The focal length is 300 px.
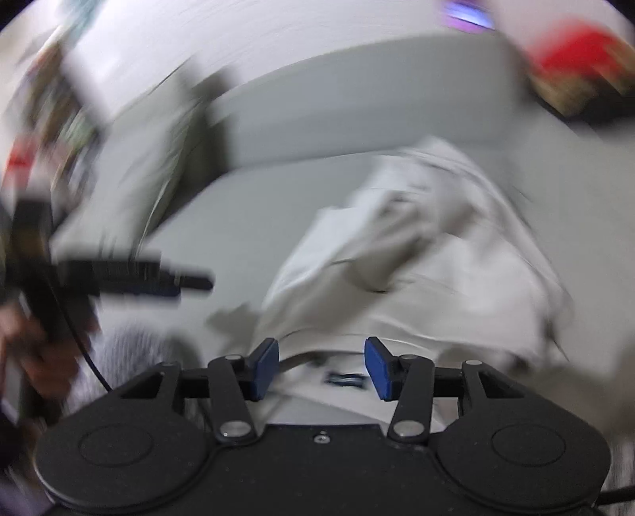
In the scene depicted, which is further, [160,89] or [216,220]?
[160,89]

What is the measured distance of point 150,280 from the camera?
19.6 centimetres

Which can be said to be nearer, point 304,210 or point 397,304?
point 397,304

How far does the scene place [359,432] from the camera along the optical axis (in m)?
0.06

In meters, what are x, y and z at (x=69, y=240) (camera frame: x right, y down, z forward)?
(-1.264, -0.179, 1.062)

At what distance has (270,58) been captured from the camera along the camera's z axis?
2.272 feet

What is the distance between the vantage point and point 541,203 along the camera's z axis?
0.27 metres

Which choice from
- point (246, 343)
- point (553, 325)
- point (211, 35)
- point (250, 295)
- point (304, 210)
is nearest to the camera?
point (553, 325)

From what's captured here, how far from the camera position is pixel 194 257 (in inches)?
19.41

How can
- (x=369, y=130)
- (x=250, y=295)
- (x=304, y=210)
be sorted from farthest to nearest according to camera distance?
(x=369, y=130), (x=304, y=210), (x=250, y=295)

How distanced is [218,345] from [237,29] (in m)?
0.91

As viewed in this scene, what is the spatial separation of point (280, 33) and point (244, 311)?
77.2 centimetres

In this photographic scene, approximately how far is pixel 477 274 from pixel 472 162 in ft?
0.97

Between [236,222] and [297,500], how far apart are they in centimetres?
53.7

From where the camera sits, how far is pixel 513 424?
0.169 ft

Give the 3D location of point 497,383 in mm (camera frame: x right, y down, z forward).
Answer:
(53, 32, 74)

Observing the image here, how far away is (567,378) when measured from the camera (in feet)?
0.45

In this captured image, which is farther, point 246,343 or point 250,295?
point 250,295

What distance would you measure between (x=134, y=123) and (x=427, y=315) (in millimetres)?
1259

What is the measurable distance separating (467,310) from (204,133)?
37.02 inches

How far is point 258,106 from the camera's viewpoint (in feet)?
2.27

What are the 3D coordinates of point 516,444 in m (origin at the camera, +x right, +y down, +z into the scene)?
(0.041, 0.036, 0.045)

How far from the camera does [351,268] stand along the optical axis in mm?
261
